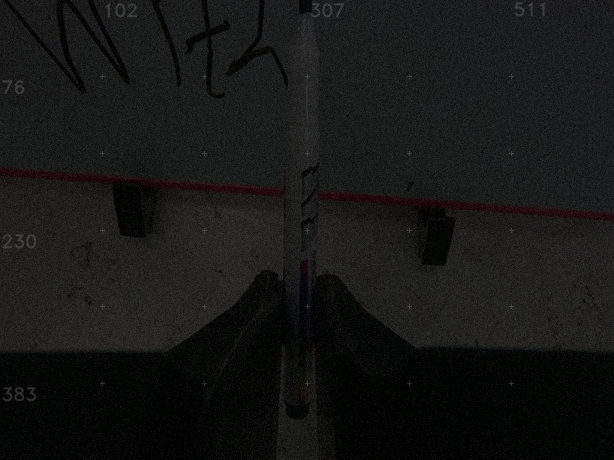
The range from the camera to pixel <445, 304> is 24.1 centimeters.
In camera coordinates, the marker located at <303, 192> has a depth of 11.5 centimeters.
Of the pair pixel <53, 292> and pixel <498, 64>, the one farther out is pixel <53, 292>.
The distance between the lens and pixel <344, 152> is 19.1 centimeters.
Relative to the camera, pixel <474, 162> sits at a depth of 19.5 centimeters.
